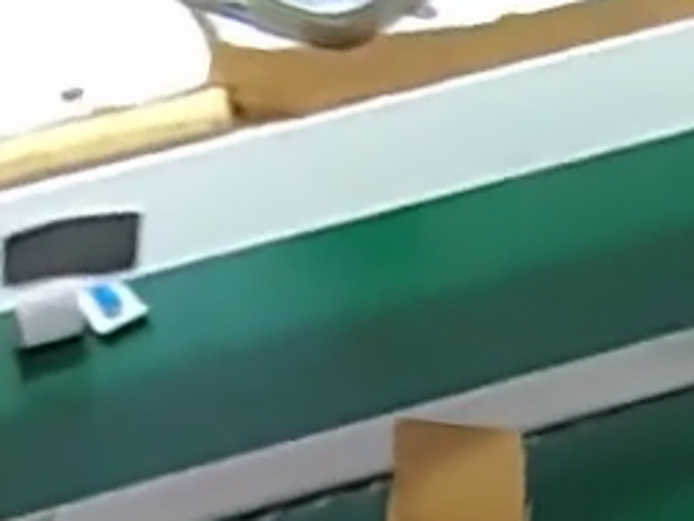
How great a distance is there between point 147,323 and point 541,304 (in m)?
0.291

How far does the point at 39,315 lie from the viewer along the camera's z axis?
3.673 feet

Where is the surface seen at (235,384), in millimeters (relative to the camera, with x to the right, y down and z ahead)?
(-83, 92, 1169)

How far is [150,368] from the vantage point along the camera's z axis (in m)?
1.153

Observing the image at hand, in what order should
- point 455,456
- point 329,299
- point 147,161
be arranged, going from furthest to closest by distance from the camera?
point 329,299 > point 455,456 > point 147,161

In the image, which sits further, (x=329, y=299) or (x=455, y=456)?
(x=329, y=299)

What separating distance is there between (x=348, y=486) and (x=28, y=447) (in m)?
0.267

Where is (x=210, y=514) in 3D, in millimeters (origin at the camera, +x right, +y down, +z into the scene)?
(-86, 159, 994)

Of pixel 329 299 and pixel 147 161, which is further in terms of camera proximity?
pixel 329 299

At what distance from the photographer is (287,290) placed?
116.7 centimetres

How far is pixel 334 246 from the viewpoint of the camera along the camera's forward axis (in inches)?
45.86

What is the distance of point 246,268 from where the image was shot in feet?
3.803

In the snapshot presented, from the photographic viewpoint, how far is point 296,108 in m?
0.427

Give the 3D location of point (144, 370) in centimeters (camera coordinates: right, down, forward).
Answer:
(-14.8, 8.0, 115.1)

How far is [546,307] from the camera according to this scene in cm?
118.2

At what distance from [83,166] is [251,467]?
2.036ft

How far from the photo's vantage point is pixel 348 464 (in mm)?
1002

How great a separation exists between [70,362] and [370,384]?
224mm

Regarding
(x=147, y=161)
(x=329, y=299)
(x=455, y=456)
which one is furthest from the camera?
(x=329, y=299)

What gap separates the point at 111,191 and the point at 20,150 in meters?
0.028

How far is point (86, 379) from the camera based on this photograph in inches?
44.83

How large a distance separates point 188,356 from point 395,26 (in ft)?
2.457
